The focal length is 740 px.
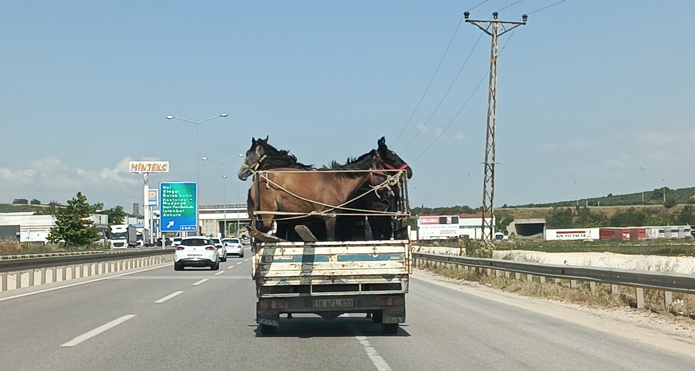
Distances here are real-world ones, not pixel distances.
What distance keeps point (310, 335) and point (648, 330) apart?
559 centimetres

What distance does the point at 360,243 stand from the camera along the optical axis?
1020 centimetres

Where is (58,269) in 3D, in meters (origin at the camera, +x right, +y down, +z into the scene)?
(-10.69, 3.11, 27.55)

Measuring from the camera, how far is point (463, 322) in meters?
12.9

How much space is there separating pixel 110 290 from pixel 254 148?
11.5 meters

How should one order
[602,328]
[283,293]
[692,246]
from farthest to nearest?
1. [692,246]
2. [602,328]
3. [283,293]

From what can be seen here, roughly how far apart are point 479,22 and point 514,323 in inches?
959

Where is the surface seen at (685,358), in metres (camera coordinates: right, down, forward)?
(4.16, 2.13, 9.16)

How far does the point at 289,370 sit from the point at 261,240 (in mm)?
2663

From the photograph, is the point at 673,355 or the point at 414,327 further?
the point at 414,327

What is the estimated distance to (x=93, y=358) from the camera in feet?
28.6

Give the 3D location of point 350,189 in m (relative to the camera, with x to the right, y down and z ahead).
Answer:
(0.05, 0.06, 10.97)

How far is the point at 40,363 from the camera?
8375 millimetres

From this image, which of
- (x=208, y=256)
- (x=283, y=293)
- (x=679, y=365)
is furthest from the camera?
(x=208, y=256)

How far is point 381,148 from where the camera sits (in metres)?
11.3

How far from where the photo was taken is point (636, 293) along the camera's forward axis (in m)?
15.0

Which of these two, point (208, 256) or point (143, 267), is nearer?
point (208, 256)

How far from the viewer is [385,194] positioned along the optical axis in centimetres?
1107

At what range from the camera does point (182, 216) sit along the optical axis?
179ft

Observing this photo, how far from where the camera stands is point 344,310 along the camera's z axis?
10.4m

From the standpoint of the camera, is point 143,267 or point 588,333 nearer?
point 588,333

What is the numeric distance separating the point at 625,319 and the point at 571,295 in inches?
156

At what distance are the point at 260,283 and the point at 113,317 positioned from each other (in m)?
4.56
